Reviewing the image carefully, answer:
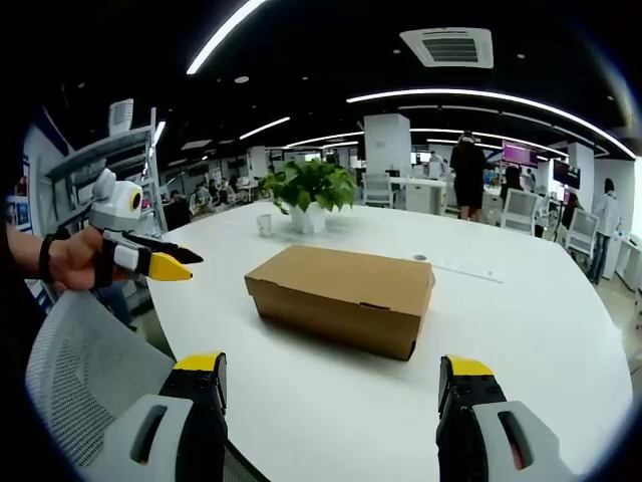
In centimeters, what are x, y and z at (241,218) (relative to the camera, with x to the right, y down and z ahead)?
(-58.5, -25.8, 128.1)

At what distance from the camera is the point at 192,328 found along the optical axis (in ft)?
1.15

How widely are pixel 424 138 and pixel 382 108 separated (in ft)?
5.57

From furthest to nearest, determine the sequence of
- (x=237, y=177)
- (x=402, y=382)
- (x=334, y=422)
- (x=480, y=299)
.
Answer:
(x=237, y=177) → (x=480, y=299) → (x=402, y=382) → (x=334, y=422)

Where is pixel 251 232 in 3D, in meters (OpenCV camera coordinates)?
(-0.372, -0.119, 0.937)

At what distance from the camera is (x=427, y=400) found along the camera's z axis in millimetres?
205

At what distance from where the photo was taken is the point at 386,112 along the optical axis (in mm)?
4518

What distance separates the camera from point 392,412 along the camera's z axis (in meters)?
0.20

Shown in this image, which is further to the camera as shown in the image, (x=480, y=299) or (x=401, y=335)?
(x=480, y=299)

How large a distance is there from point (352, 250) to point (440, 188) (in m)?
3.05

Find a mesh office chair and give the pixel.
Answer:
(85, 382)

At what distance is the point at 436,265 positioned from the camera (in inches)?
20.77

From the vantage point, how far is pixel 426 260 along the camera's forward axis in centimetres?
55.9

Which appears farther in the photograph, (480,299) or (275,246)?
(275,246)

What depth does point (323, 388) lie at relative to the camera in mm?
244

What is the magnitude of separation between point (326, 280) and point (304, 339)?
108 mm

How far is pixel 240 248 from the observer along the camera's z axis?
75.6cm

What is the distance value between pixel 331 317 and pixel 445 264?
1.304 ft
